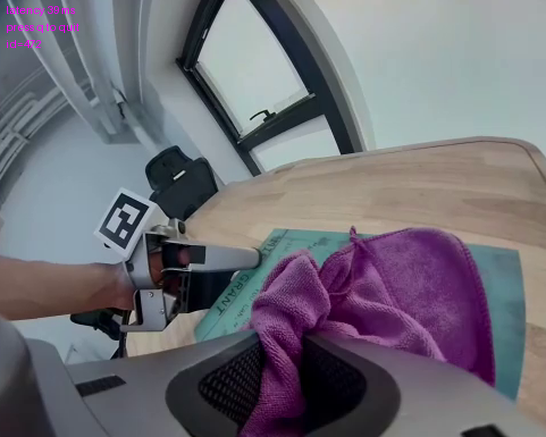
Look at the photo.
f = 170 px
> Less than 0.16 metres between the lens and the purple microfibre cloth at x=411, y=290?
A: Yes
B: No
A: Yes
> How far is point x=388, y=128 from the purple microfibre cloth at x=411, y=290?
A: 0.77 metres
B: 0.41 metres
A: 0.77 metres
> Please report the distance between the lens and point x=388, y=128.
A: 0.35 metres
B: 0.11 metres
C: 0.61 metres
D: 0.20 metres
C: 0.61 metres
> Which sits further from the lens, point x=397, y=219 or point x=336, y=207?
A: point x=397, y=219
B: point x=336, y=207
B: point x=336, y=207
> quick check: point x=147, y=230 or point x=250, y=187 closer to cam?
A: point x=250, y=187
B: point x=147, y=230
B: point x=147, y=230
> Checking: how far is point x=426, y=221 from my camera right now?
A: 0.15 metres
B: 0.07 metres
A: 0.15 metres
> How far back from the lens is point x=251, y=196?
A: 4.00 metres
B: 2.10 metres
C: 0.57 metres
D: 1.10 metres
C: 0.57 metres
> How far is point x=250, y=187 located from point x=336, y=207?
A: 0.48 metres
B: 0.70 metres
A: 0.48 metres
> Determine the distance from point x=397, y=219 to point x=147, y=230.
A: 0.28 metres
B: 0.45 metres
A: 0.28 metres
